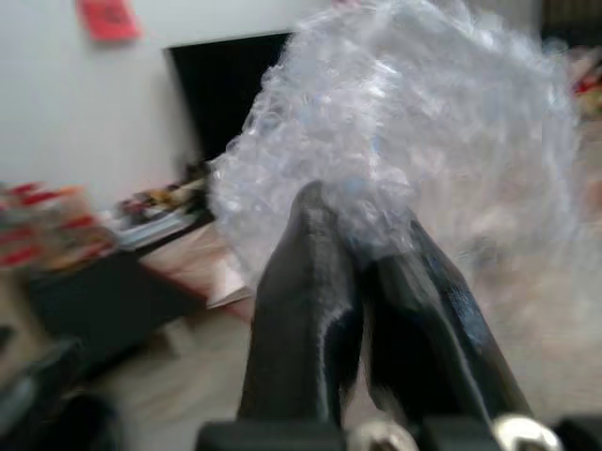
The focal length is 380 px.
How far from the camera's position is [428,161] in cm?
10.0

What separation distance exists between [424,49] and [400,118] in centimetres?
2.3

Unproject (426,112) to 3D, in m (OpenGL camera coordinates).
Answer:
(0.034, 0.031, -0.103)

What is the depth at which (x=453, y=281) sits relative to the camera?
0.065 meters

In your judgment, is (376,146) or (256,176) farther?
(256,176)

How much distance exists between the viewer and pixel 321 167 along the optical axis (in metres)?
0.096

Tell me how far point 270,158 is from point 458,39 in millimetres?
62

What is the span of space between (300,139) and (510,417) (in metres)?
0.080

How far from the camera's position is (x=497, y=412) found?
0.208 ft

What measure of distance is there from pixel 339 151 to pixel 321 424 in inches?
2.36

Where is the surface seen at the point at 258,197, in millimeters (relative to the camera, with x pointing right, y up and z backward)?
(-14, 8, -121)

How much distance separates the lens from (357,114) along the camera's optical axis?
0.096m

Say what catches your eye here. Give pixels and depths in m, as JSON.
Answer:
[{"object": "wrap", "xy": [414, 121], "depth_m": 0.101}]

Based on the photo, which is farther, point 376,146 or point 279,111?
point 279,111

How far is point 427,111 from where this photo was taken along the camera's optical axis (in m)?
0.104

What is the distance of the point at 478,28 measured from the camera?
9.7cm

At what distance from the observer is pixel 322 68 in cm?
10.9
